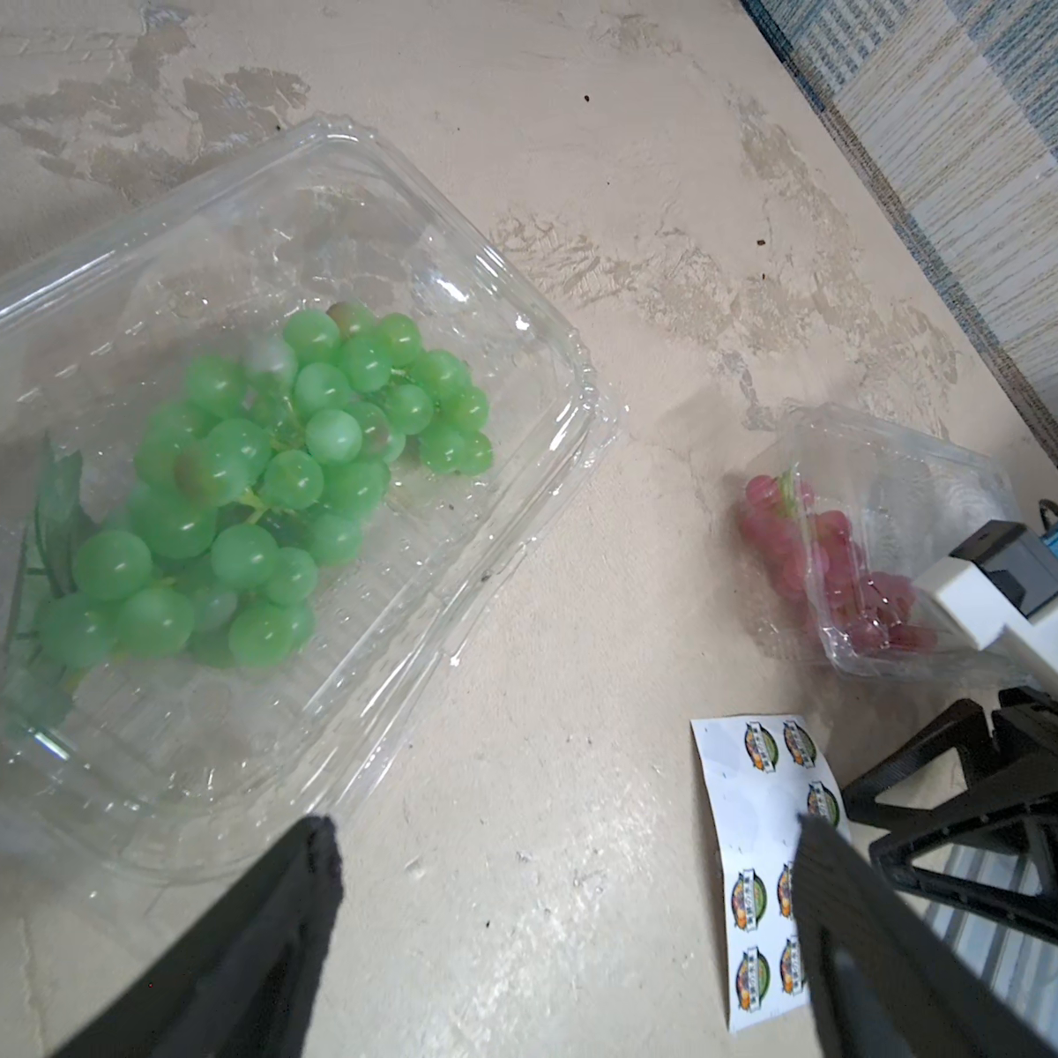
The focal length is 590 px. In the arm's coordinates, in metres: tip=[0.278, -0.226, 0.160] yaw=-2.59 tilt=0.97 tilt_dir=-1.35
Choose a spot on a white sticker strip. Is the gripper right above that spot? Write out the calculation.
White sticker strip: at (764, 769)
Spot straight below the gripper: (400, 823)
Error right in the image ≈ 0.173 m
Error up in the image ≈ 0.019 m
Image right, in the arm's axes = (cos(yaw), sin(yaw)) = (cos(-2.59), sin(-2.59)) = (-0.852, -0.524)
Image up, in the arm's axes = (-sin(yaw), cos(yaw)) = (0.524, -0.852)
Move = error right · image right + error up · image up = 0.173 · (-0.852, -0.524) + 0.019 · (0.524, -0.852) = (-0.137, -0.107) m
New position = tip + move = (0.278, -0.226) + (-0.137, -0.107) = (0.141, -0.333) m
Distance to move = √((-0.137)² + (-0.107)²) = 0.174 m
Lined up (within 0.02 m)? 0.174 ≥ 0.02, so no
